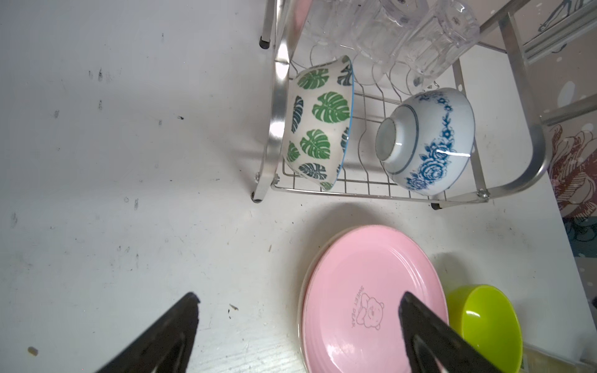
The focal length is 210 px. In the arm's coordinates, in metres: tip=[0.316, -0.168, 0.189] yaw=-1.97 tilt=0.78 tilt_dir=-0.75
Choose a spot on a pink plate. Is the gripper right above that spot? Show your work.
Pink plate: pixel (374, 264)
Spot straight below the gripper: (248, 264)
Error right in the picture ≈ 0.161 m
Error up in the picture ≈ -0.005 m
Picture right, in the arm's axes = (cos(yaw), sin(yaw)) = (cos(-1.97), sin(-1.97)) = (-0.389, -0.921)
Picture up, in the arm's axes = (-sin(yaw), cos(yaw)) = (0.921, -0.389)
Move = error right × picture right + error up × picture up = 0.161 × (-0.389, -0.921) + (-0.005) × (0.921, -0.389) = (-0.067, -0.146) m
Goal = tip + move = (0.316, -0.168) + (-0.067, -0.146) = (0.249, -0.314) m
Distance to move = √((-0.067)² + (-0.146)²) = 0.161 m
Lined up (within 0.02 m)? 0.161 ≥ 0.02, so no
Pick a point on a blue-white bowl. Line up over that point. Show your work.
Blue-white bowl: pixel (426, 136)
Spot straight below the gripper: (248, 264)
Error right in the picture ≈ 0.156 m
Error up in the picture ≈ 0.121 m
Picture right, in the arm's axes = (cos(yaw), sin(yaw)) = (cos(-1.97), sin(-1.97)) = (-0.389, -0.921)
Picture up, in the arm's axes = (-sin(yaw), cos(yaw)) = (0.921, -0.389)
Move = error right × picture right + error up × picture up = 0.156 × (-0.389, -0.921) + 0.121 × (0.921, -0.389) = (0.051, -0.191) m
Goal = tip + move = (0.316, -0.168) + (0.051, -0.191) = (0.367, -0.359) m
Distance to move = √(0.051² + (-0.191)²) = 0.198 m
Lined up already (within 0.02 m)? 0.198 ≥ 0.02, so no
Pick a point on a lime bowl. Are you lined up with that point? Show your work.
Lime bowl: pixel (483, 319)
Spot straight below the gripper: (248, 264)
Error right in the picture ≈ 0.346 m
Error up in the picture ≈ -0.083 m
Picture right, in the arm's axes = (cos(yaw), sin(yaw)) = (cos(-1.97), sin(-1.97)) = (-0.389, -0.921)
Picture up, in the arm's axes = (-sin(yaw), cos(yaw)) = (0.921, -0.389)
Move = error right × picture right + error up × picture up = 0.346 × (-0.389, -0.921) + (-0.083) × (0.921, -0.389) = (-0.211, -0.286) m
Goal = tip + move = (0.316, -0.168) + (-0.211, -0.286) = (0.105, -0.454) m
Distance to move = √((-0.211)² + (-0.286)²) = 0.355 m
Lined up (within 0.02 m)? 0.355 ≥ 0.02, so no
